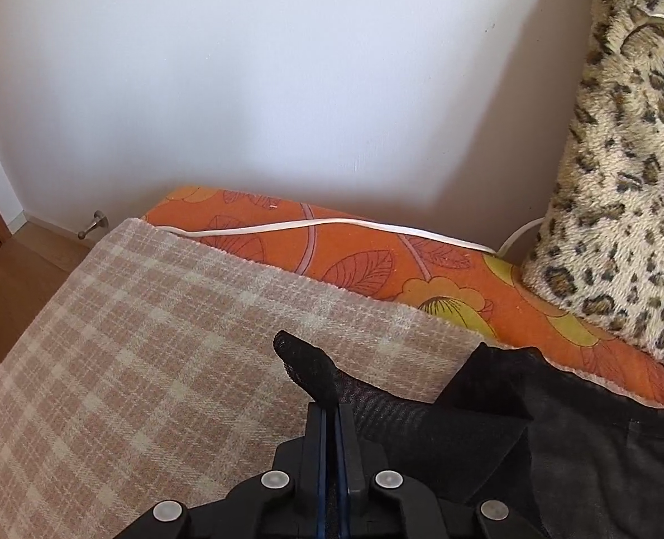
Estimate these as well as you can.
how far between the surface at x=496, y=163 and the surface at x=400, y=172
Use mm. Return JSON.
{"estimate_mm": 98}
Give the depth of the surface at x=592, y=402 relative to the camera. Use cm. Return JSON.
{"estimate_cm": 15.3}
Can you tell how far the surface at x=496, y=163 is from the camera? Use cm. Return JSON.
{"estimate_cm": 28.5}
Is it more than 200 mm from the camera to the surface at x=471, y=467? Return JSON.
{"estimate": false}
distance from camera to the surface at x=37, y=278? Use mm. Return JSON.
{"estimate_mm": 766}
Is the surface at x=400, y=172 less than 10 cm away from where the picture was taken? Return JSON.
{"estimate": false}
